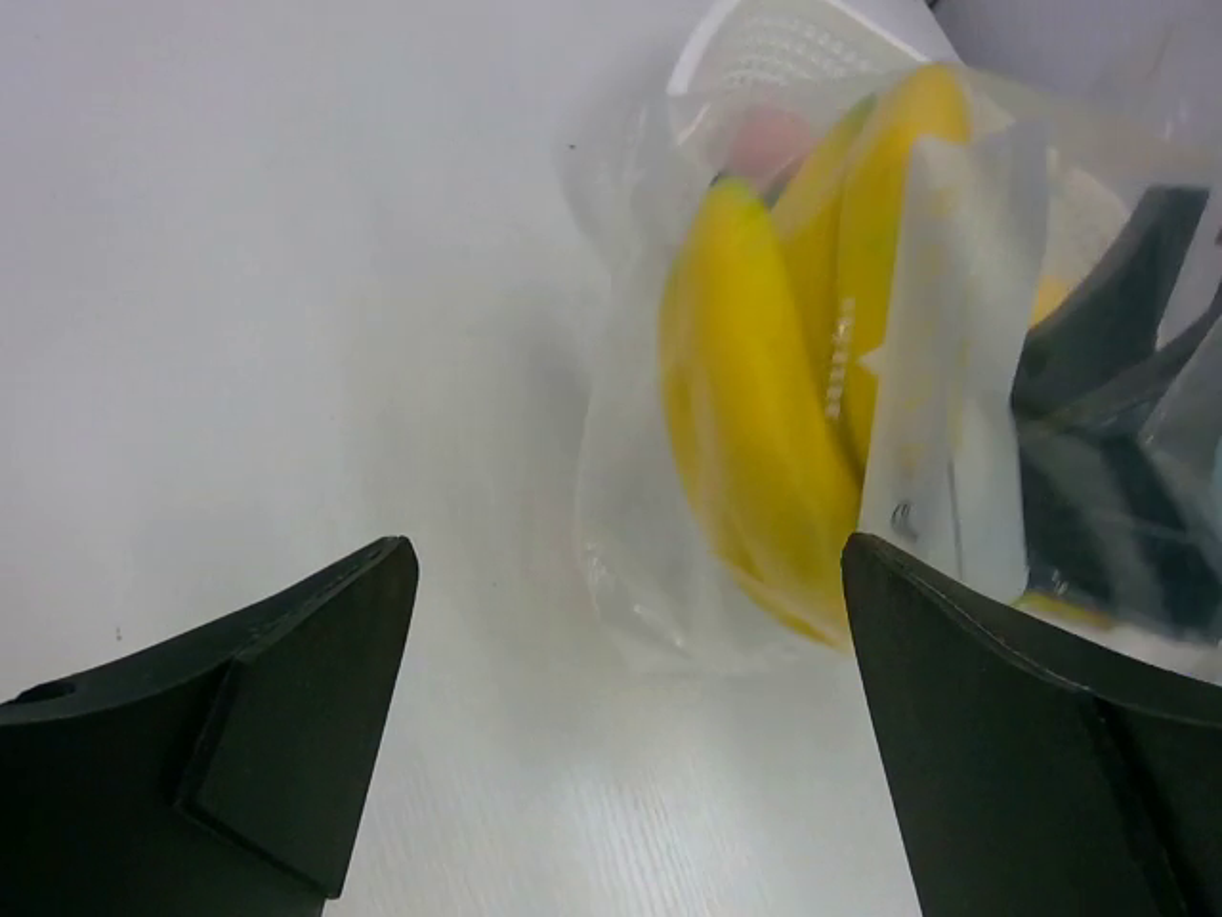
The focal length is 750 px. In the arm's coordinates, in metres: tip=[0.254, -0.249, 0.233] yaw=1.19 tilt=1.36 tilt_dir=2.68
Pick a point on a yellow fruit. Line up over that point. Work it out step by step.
Yellow fruit: at (774, 491)
Spot straight below the gripper: (455, 711)
Gap right in the image: about 0.054 m
Gap up in the image: about 0.035 m
Image right, in the arm's axes = (cos(yaw), sin(yaw)) = (cos(1.19), sin(1.19)) = (0.372, 0.928)
Image up, in the arm's axes = (-sin(yaw), cos(yaw)) = (-0.928, 0.372)
Move = gap right * image right + gap up * image up = 0.054 * (0.372, 0.928) + 0.035 * (-0.928, 0.372) = (-0.012, 0.063) m
New position = tip + move = (0.254, -0.249) + (-0.012, 0.063) = (0.242, -0.186) m
Distance to move = sqrt((-0.012)^2 + 0.063^2) = 0.064 m
Lined up before moving (within 0.02 m)? 0.064 >= 0.02, so no
